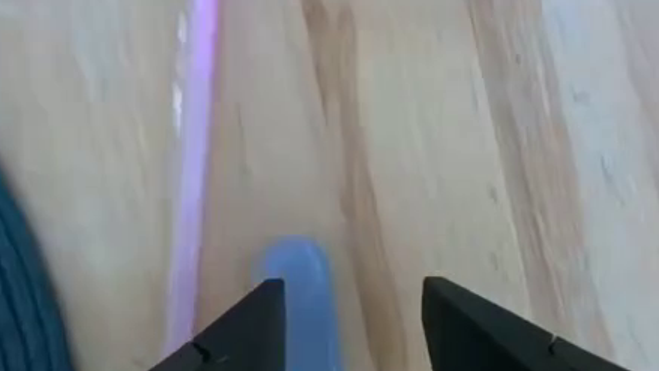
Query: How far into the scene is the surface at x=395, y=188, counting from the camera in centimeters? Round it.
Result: 13cm
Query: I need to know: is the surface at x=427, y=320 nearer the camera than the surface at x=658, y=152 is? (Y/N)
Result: Y
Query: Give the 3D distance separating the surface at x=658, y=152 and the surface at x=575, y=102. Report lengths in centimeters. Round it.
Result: 3cm
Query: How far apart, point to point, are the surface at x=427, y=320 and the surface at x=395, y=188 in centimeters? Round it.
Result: 4cm
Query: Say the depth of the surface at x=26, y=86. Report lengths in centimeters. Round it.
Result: 12cm
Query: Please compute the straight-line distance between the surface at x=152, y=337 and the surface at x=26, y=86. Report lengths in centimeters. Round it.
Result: 7cm
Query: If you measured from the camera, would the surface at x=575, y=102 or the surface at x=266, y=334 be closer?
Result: the surface at x=266, y=334
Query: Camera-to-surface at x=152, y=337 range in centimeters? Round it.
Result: 11cm
